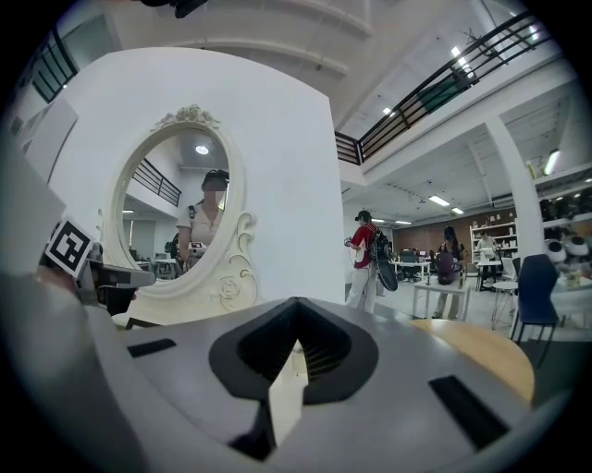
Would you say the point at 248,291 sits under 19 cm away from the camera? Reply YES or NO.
NO

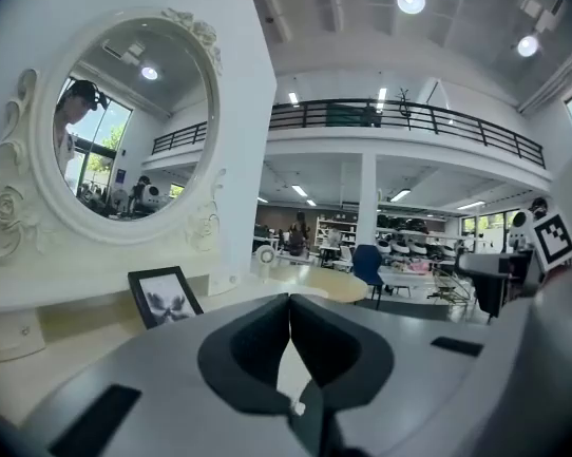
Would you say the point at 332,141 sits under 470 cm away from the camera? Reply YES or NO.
YES

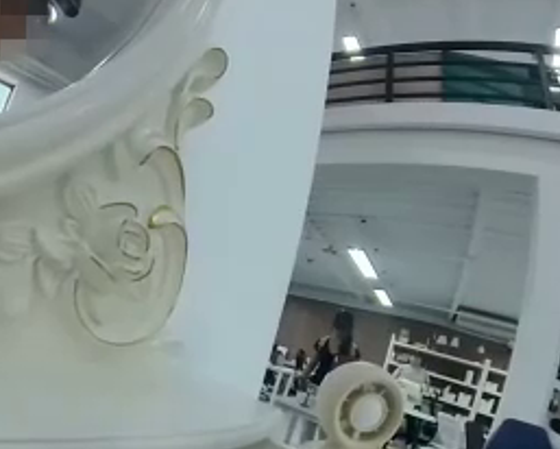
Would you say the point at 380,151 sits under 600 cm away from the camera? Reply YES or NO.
YES

